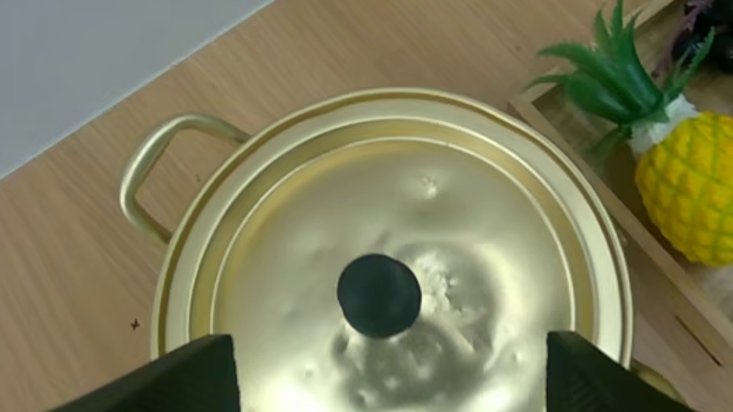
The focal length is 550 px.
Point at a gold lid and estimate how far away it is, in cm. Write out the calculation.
Location: (481, 237)
Edge pixels: (152, 323), (629, 323)
Size in pixels = 629 - 152 = 477 px
Actual size: about 16.9 cm
Distance = focal length * actual size / size in pixels = 550 * 16.9 / 477 = 19.5 cm
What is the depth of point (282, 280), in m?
0.20
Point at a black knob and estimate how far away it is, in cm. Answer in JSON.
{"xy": [379, 294], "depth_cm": 16.9}
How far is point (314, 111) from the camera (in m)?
0.21
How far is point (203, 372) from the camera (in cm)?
10.4
